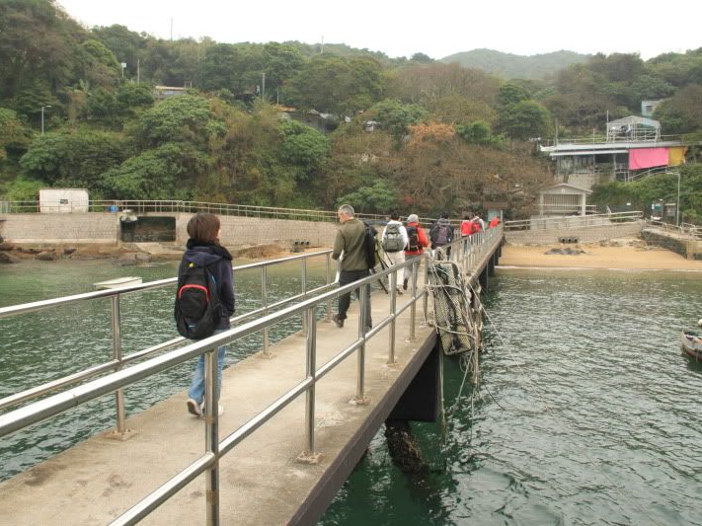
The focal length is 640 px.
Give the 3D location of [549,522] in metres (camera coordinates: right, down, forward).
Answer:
(2.31, 3.02, 7.49)

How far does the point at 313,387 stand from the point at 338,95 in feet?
190

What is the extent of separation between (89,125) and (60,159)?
9.19m

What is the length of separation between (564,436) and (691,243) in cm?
3073

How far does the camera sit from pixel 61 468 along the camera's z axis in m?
4.24

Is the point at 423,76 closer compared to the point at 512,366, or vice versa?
the point at 512,366

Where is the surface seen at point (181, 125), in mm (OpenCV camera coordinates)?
(-12375, -9998, 46430)

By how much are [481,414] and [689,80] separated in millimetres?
76180

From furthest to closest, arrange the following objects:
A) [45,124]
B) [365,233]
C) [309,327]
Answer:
1. [45,124]
2. [365,233]
3. [309,327]

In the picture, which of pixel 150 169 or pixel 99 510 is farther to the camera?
pixel 150 169

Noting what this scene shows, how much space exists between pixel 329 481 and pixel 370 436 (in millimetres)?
1346

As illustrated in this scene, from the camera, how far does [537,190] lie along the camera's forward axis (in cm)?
4767

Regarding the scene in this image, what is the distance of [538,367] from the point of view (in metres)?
13.8

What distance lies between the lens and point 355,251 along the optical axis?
8.96 meters

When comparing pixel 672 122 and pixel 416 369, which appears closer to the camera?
pixel 416 369

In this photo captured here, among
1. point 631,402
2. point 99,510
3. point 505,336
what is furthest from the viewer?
point 505,336

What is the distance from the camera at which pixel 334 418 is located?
5.41 metres

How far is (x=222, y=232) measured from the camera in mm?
43488

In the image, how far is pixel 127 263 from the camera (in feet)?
117

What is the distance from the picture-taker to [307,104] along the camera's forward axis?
203ft

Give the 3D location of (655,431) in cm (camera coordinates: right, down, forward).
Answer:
(482, 268, 1024)

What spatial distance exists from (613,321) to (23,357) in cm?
1586

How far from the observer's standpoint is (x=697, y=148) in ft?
194
